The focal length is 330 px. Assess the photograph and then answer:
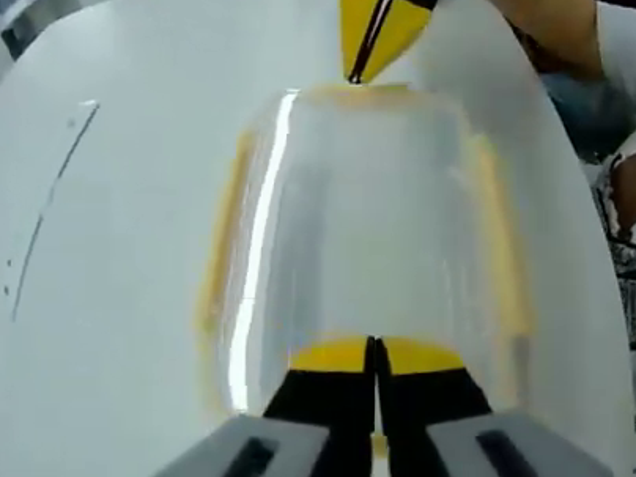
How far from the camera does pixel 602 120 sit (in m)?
0.547

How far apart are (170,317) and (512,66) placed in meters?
0.433

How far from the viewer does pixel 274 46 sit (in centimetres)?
35.4

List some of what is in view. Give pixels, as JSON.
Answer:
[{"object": "clear storage box", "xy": [362, 233]}, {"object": "white table", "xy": [96, 326]}]

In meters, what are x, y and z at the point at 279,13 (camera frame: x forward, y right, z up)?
(0.397, -0.068, 0.317)

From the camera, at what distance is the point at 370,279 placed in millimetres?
223

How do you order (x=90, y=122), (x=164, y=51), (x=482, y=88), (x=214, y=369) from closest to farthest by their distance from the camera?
(x=214, y=369) → (x=482, y=88) → (x=90, y=122) → (x=164, y=51)

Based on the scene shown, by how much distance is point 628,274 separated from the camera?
0.736 feet

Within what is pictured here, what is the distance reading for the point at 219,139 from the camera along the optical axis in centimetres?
29.3

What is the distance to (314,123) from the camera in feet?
0.948

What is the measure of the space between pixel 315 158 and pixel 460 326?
0.174 metres

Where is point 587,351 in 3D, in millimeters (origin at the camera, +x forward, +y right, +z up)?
(172, 188, -94)

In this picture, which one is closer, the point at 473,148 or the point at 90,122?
the point at 473,148

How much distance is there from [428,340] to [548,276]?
10.4cm

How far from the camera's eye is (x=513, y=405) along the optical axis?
0.559 feet

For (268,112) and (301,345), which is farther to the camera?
(268,112)

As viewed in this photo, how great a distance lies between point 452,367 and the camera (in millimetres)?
86

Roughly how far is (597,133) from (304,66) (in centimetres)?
76.4
